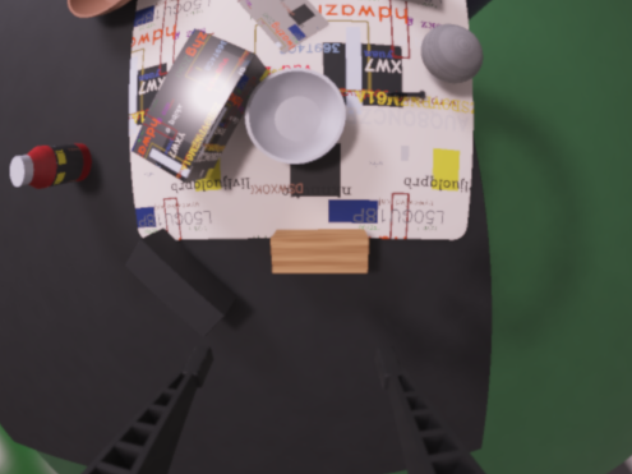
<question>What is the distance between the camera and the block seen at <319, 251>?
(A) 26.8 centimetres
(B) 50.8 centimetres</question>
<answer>(A)</answer>
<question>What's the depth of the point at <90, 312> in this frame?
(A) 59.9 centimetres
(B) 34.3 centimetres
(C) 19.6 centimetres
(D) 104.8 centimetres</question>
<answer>(B)</answer>
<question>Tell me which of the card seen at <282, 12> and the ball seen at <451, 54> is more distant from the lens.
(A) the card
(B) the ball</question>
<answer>(A)</answer>
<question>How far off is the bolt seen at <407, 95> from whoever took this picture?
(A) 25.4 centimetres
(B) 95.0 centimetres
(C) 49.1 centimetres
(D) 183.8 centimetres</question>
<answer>(A)</answer>
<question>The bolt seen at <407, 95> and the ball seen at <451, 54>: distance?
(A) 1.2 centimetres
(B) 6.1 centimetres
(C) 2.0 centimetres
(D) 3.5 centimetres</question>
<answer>(B)</answer>
